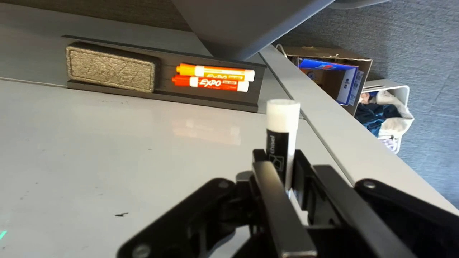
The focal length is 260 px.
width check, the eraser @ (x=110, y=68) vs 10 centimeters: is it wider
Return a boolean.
false
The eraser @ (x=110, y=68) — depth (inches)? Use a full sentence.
The distance between the lens and the eraser @ (x=110, y=68) is 15.4 inches.
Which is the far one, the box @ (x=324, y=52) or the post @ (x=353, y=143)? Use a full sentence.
Of the box @ (x=324, y=52) and the post @ (x=353, y=143), the one farther from the camera is the box.
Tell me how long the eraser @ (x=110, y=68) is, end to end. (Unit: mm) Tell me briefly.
The length of the eraser @ (x=110, y=68) is about 131 millimeters.
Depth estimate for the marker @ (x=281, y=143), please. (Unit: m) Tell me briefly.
The marker @ (x=281, y=143) is at a depth of 0.146 meters.
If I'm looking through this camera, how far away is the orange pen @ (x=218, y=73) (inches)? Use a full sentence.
Measured from the camera, the orange pen @ (x=218, y=73) is 16.3 inches away.
